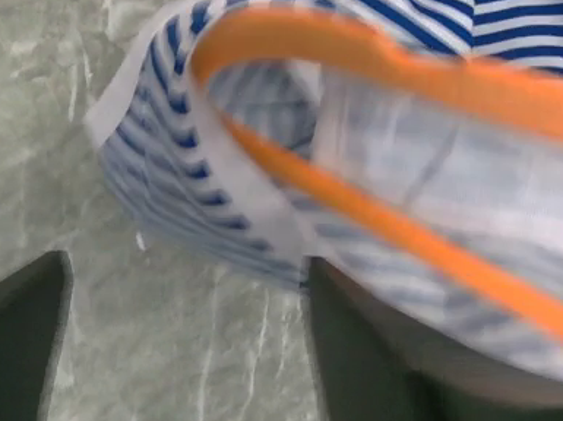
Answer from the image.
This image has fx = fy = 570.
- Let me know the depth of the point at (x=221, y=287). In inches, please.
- The depth of the point at (x=221, y=287) is 11.5 in.
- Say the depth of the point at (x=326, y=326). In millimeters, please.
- The estimated depth of the point at (x=326, y=326) from the camera is 123 mm.
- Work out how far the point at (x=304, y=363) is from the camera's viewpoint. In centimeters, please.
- In this image, the depth of the point at (x=304, y=363) is roughly 32.5 cm.
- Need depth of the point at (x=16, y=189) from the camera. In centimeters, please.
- The camera sees the point at (x=16, y=189) at a depth of 23.4 cm.
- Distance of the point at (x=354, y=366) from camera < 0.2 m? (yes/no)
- Yes.
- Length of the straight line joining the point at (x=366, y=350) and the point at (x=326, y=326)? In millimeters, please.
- Straight-line distance, the point at (x=366, y=350) to the point at (x=326, y=326): 30 mm.
